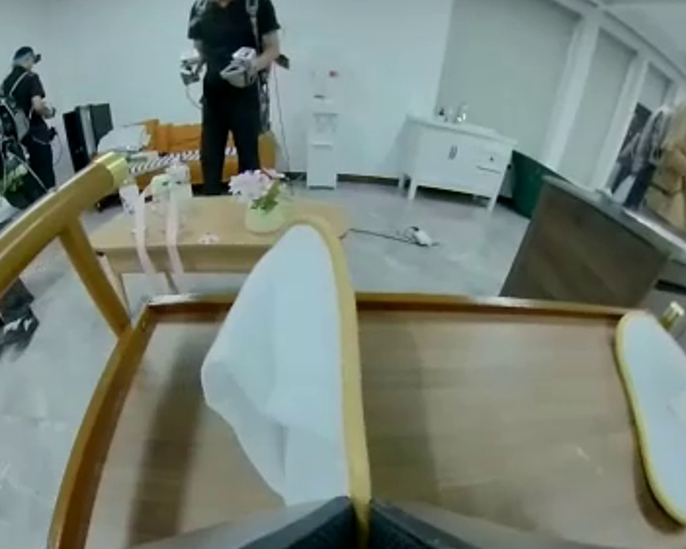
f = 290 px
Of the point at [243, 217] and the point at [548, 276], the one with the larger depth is the point at [243, 217].
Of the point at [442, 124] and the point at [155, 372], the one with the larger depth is the point at [442, 124].
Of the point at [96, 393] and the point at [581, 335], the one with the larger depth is the point at [581, 335].
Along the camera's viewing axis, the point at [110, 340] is 114 cm out.
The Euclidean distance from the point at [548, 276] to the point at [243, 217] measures 101 cm.
